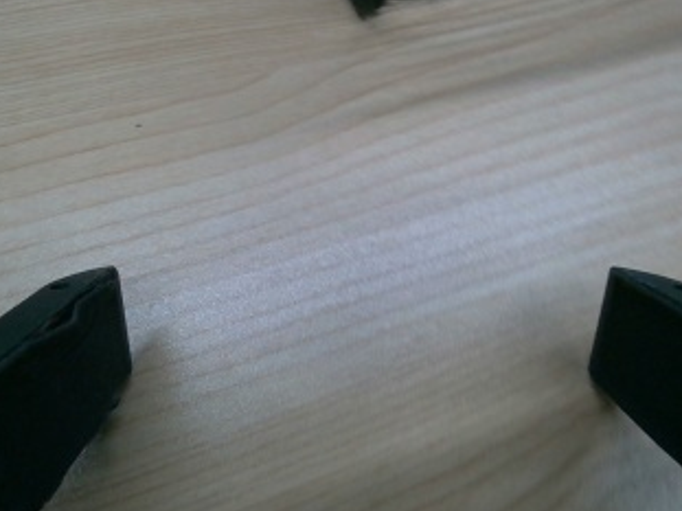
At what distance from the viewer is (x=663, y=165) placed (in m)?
0.126

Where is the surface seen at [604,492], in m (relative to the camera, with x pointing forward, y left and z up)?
(0.091, -0.049, -0.044)

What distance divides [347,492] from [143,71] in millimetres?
119

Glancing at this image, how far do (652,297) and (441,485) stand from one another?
0.049 metres

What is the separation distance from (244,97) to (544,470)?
112mm

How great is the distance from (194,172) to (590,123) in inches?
4.14

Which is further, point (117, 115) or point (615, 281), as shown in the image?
point (117, 115)

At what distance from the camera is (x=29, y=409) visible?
0.057 meters

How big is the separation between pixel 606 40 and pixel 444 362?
113 millimetres

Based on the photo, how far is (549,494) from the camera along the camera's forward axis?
9.0 centimetres

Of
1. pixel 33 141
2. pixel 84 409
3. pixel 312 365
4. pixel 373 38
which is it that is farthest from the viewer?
pixel 373 38

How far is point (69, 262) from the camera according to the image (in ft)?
0.342

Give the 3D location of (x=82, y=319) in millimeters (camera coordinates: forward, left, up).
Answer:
(68, 38, -9)

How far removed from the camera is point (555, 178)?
122mm

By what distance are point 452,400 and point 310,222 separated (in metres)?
0.050

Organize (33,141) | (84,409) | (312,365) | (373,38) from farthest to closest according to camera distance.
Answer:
1. (373,38)
2. (33,141)
3. (312,365)
4. (84,409)

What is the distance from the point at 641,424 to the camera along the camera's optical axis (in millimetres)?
82

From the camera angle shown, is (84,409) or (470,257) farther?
(470,257)

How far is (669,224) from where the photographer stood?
0.118 m

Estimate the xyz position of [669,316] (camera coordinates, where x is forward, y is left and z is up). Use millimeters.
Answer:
(75, -49, -9)

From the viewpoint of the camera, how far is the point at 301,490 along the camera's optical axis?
8.8 centimetres

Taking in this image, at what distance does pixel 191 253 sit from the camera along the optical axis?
0.352 feet

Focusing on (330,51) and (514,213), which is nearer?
(514,213)
